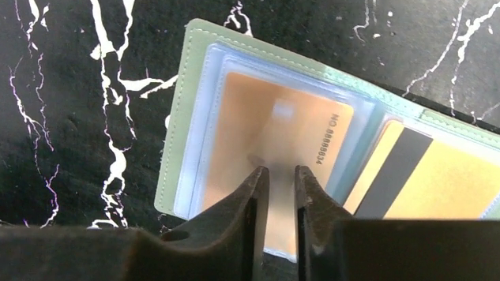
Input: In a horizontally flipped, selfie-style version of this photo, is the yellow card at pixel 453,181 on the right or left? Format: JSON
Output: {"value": "left"}
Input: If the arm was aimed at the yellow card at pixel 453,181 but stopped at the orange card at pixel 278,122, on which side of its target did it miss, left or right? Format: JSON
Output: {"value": "left"}
